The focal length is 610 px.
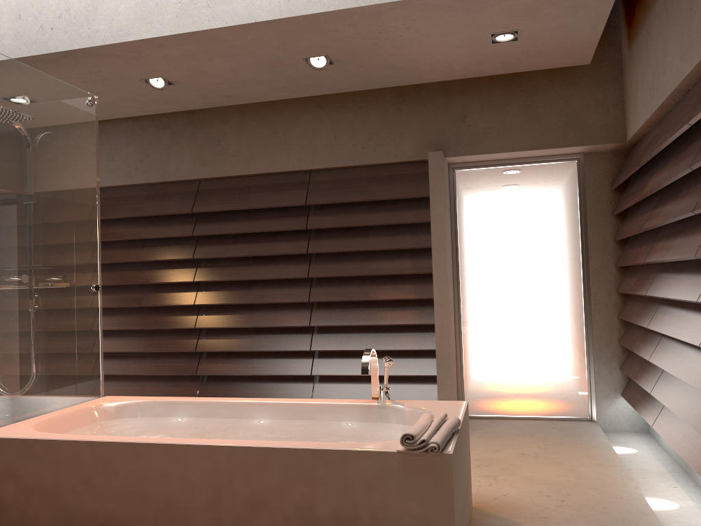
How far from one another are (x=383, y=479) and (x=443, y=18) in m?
2.42

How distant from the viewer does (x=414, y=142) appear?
4.61 metres

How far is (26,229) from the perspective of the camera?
9.54ft

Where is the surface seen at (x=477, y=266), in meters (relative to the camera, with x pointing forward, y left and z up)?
(4.75, -0.99, -0.03)

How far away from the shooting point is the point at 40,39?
141 inches

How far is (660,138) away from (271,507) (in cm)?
265

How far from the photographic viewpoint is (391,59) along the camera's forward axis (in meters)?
3.88

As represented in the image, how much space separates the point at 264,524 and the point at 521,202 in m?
3.29

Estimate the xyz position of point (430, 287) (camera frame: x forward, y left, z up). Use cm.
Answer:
(452, -60, -19)

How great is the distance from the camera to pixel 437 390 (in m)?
4.49

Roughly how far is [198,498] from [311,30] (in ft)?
8.10

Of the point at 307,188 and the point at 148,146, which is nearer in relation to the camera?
the point at 307,188

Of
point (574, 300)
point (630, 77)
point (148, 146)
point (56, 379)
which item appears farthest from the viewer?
point (148, 146)

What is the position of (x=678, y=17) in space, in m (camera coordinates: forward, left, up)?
(2.93, -1.58, 1.18)

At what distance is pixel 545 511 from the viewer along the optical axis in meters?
2.80

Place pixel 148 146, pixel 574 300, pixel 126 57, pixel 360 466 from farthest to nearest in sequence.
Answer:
1. pixel 148 146
2. pixel 574 300
3. pixel 126 57
4. pixel 360 466

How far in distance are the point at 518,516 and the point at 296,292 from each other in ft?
8.26

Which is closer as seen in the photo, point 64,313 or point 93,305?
point 64,313

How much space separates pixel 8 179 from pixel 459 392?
11.2 ft

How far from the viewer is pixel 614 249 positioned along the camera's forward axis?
448 cm

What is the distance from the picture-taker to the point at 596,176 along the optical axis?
453 centimetres

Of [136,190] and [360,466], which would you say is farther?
[136,190]

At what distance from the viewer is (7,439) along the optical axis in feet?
8.17
